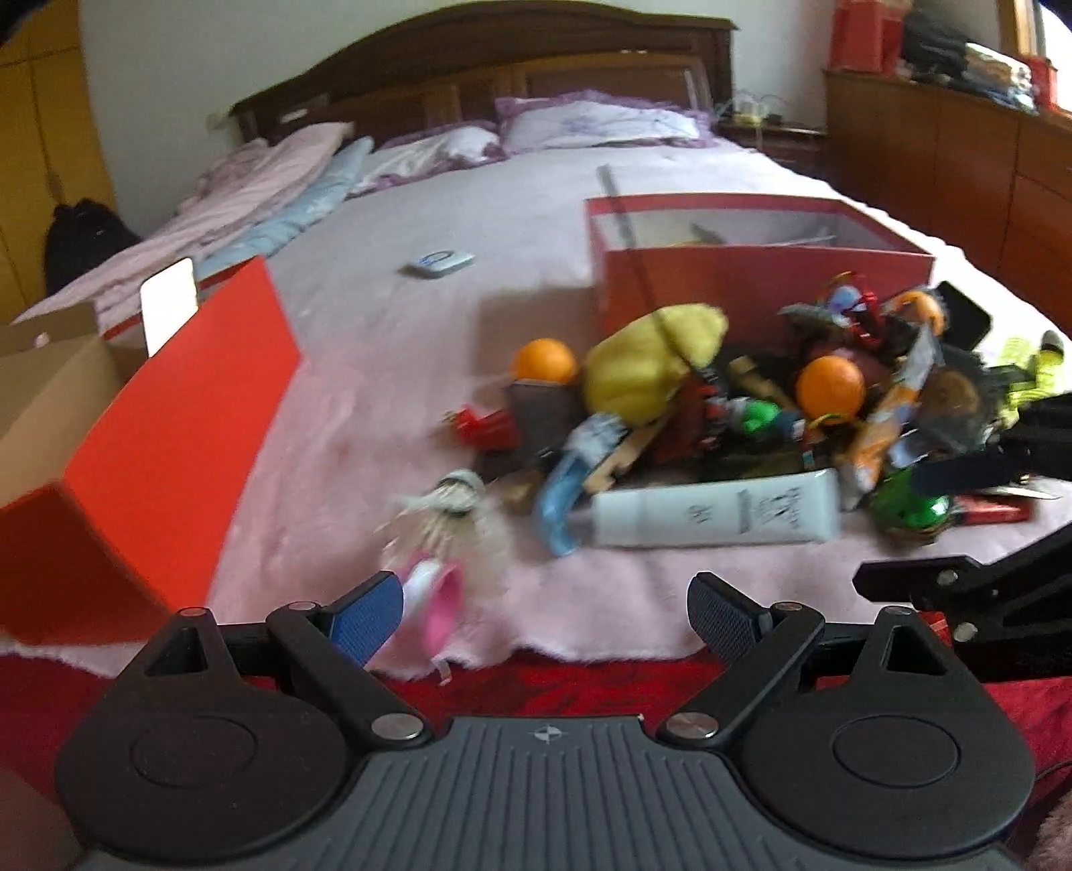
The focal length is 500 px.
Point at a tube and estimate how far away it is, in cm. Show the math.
Position in the image: (787, 509)
Edge pixels: (714, 483), (719, 544)
Span in pixels = √((719 − 714)² + (544 − 483)²) = 61 px
Physical span ≈ 3.0 cm
Depth = focal length × physical span / span in pixels = 500 × 3.0 / 61 = 24.6 cm
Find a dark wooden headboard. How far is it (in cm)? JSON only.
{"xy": [437, 68], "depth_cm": 147.8}
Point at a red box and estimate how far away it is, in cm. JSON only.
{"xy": [750, 273], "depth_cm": 30.4}
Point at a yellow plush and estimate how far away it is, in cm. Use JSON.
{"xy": [634, 376], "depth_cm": 27.6}
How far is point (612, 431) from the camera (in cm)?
26.4
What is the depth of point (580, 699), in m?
0.19
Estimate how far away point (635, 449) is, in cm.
27.1
